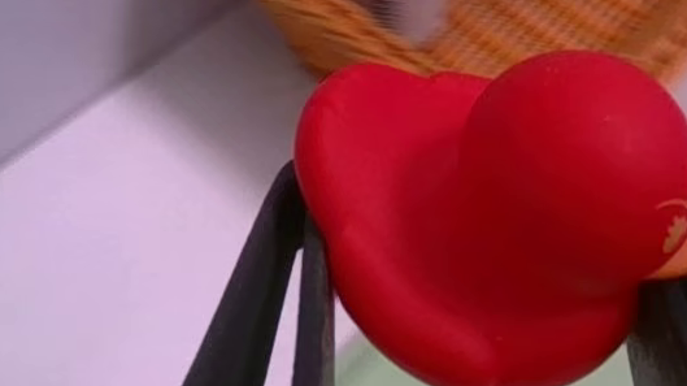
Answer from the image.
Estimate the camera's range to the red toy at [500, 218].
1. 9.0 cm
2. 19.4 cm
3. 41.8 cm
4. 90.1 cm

1

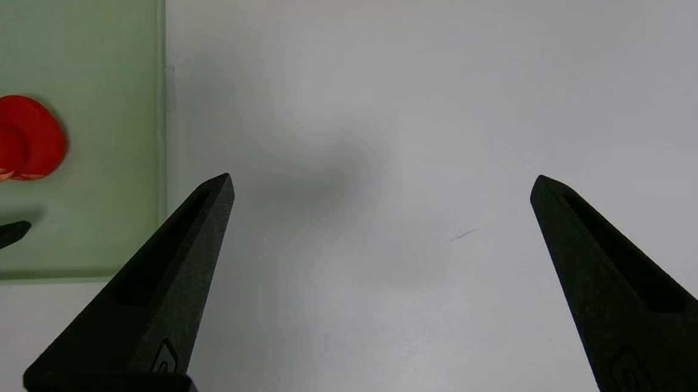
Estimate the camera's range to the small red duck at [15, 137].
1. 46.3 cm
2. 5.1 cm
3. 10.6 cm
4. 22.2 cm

4

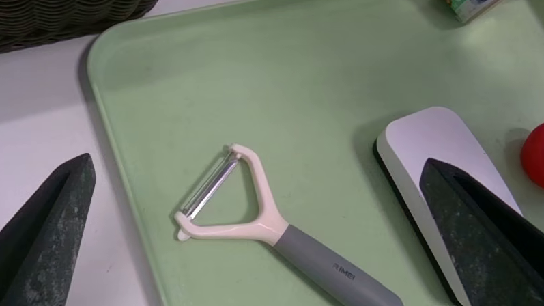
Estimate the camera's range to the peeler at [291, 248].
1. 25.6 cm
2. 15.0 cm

1

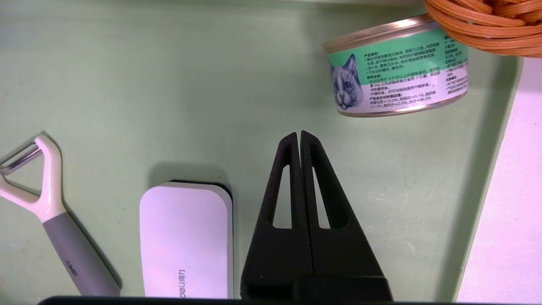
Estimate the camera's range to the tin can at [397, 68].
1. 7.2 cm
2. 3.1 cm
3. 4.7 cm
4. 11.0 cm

4

